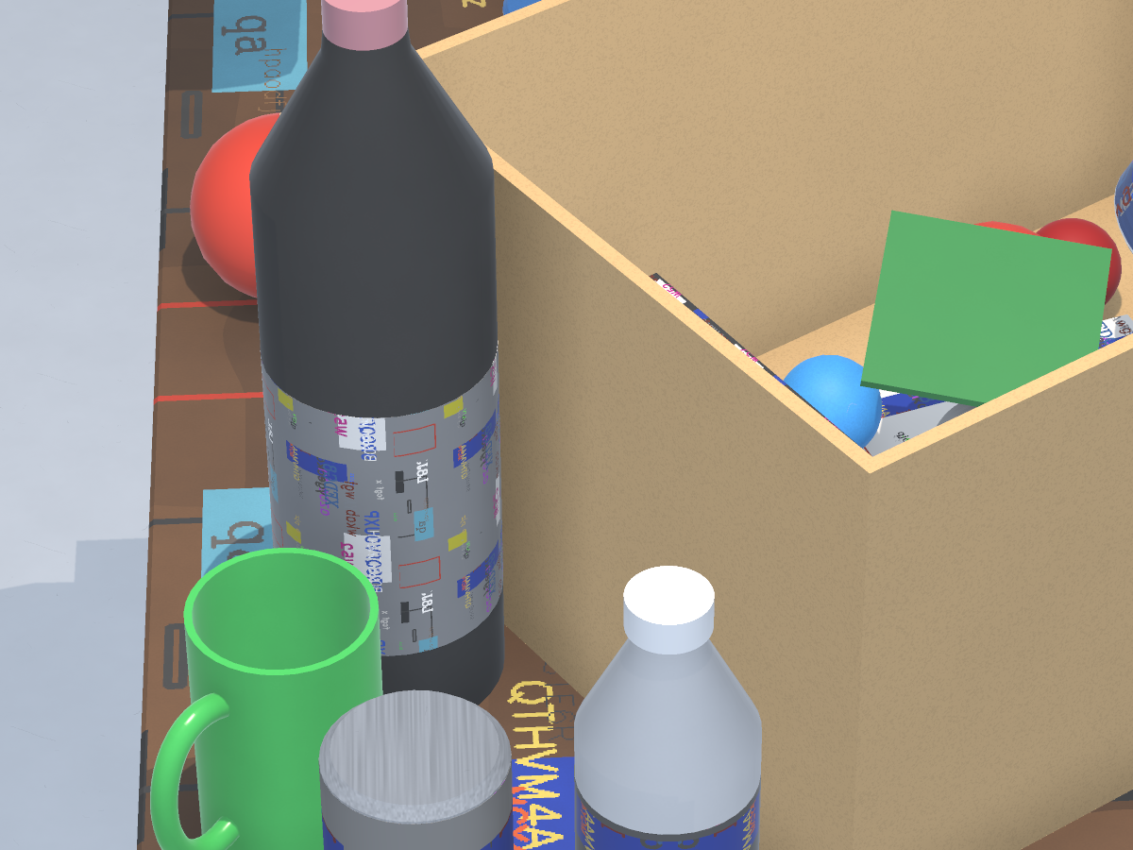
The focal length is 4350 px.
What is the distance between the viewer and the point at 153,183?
338.9cm

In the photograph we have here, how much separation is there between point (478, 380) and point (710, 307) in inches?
9.69

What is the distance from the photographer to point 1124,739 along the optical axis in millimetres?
1626

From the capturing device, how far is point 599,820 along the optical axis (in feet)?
4.831

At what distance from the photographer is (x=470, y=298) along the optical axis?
156.7cm

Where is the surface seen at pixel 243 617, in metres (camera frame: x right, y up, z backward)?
(-0.119, -0.071, -1.606)

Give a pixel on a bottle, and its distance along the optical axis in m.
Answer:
(667, 731), 1.446 m

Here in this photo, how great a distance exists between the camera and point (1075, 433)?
4.944 ft

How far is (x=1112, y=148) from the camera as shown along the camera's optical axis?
1928mm

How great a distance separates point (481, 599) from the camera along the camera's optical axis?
1.657 metres

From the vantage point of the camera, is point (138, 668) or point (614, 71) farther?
point (138, 668)

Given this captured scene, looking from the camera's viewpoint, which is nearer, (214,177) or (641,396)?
(641,396)

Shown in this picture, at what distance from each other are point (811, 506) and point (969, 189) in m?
0.424

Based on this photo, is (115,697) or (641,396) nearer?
(641,396)

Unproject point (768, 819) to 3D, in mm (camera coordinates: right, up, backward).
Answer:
(74, -145, -1601)

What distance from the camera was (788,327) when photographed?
1.857 m

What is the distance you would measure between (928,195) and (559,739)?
334 millimetres

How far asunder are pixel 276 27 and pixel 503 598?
445 mm
